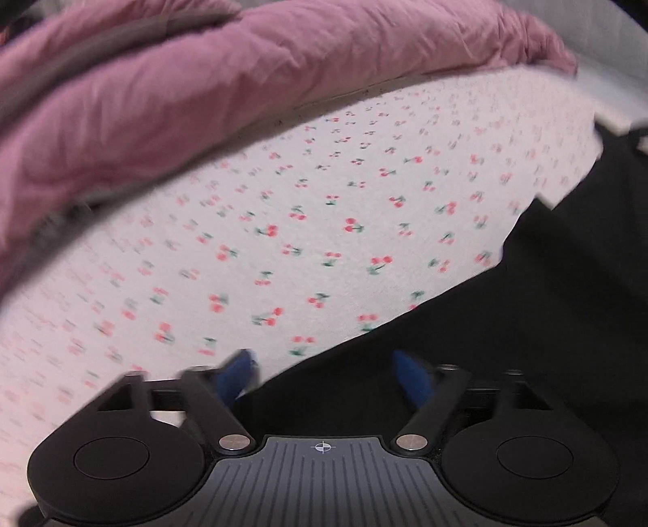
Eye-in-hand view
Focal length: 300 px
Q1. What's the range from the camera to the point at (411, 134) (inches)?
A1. 11.5 inches

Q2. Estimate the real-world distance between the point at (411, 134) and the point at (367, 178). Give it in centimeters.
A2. 10.1 centimeters

